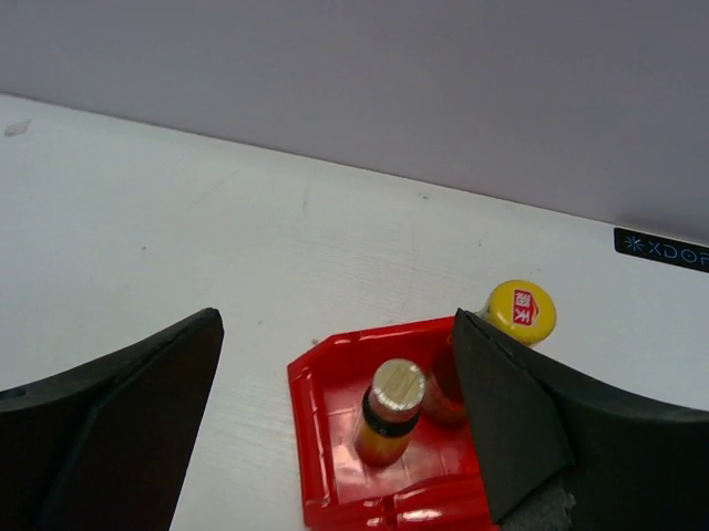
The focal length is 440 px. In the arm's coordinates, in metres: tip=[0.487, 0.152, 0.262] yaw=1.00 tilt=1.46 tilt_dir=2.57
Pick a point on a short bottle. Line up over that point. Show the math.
Short bottle: at (392, 398)
Spot straight below the gripper: (343, 449)
Error right in the picture ≈ 0.027 m
Error up in the picture ≈ 0.001 m
Picture right, in the arm's axes = (cos(yaw), sin(yaw)) = (cos(1.00), sin(1.00)) = (0.540, 0.841)
Picture up, in the arm's axes = (-sin(yaw), cos(yaw)) = (-0.841, 0.540)
Move = error right × picture right + error up × picture up = 0.027 × (0.540, 0.841) + 0.001 × (-0.841, 0.540) = (0.014, 0.023) m
New position = tip + move = (0.487, 0.152) + (0.014, 0.023) = (0.501, 0.175) m
Length of the move = √(0.014² + 0.023²) = 0.027 m
Lined up already (within 0.02 m)? 0.027 ≥ 0.02, so no
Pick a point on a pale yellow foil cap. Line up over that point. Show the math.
Pale yellow foil cap: at (517, 309)
Spot straight below the gripper: (343, 449)
Error right in the picture ≈ 0.085 m
Error up in the picture ≈ 0.031 m
Picture right, in the arm's axes = (cos(yaw), sin(yaw)) = (cos(1.00), sin(1.00)) = (0.540, 0.841)
Picture up, in the arm's axes = (-sin(yaw), cos(yaw)) = (-0.841, 0.540)
Move = error right × picture right + error up × picture up = 0.085 × (0.540, 0.841) + 0.031 × (-0.841, 0.540) = (0.020, 0.088) m
New position = tip + move = (0.487, 0.152) + (0.020, 0.088) = (0.507, 0.240) m
Length of the move = √(0.020² + 0.088²) = 0.090 m
Lined up already (within 0.02 m)? 0.090 ≥ 0.02, so no
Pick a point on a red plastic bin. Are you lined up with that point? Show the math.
Red plastic bin: at (429, 491)
Spot straight below the gripper: (343, 449)
Error right in the picture ≈ 0.055 m
Error up in the picture ≈ -0.036 m
Picture right, in the arm's axes = (cos(yaw), sin(yaw)) = (cos(1.00), sin(1.00)) = (0.540, 0.841)
Picture up, in the arm's axes = (-sin(yaw), cos(yaw)) = (-0.841, 0.540)
Move = error right × picture right + error up × picture up = 0.055 × (0.540, 0.841) + (-0.036) × (-0.841, 0.540) = (0.060, 0.027) m
New position = tip + move = (0.487, 0.152) + (0.060, 0.027) = (0.547, 0.179) m
Length of the move = √(0.060² + 0.027²) = 0.066 m
Lined up (within 0.02 m)? 0.066 ≥ 0.02, so no
